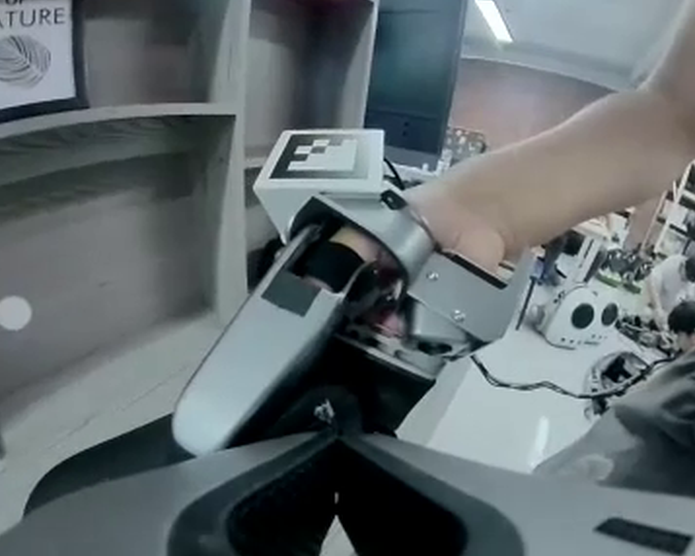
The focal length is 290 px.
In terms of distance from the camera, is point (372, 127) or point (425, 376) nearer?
point (425, 376)

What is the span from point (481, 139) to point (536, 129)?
3.012 m

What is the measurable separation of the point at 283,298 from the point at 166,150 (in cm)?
39.9

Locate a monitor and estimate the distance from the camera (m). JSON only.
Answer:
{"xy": [415, 47], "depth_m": 0.800}

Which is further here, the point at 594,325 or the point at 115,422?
the point at 594,325

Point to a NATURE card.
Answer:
(14, 39)

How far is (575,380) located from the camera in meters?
1.595

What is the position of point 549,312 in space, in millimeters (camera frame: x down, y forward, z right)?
(234, 1906, 1469)

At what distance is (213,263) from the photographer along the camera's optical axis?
45.9cm

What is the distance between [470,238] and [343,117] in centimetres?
50.2

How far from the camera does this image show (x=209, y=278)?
48.4 centimetres

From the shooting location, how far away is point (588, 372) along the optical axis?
1625 millimetres

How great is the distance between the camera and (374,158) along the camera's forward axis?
14.2cm

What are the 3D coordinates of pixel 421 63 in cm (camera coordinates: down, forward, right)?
(-68.5, 81.5, 24.0)

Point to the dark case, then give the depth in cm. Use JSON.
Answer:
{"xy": [363, 376], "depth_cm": 16.4}

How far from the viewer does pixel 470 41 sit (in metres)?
4.000

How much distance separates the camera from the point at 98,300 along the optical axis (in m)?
0.356

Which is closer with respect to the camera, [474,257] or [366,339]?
[474,257]

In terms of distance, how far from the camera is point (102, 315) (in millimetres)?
368
